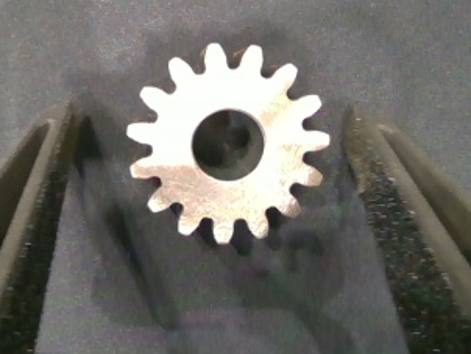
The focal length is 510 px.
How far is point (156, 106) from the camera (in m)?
0.110
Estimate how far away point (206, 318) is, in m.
0.131
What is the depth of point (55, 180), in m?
0.102
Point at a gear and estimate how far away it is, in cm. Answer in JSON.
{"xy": [228, 141], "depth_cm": 12.5}
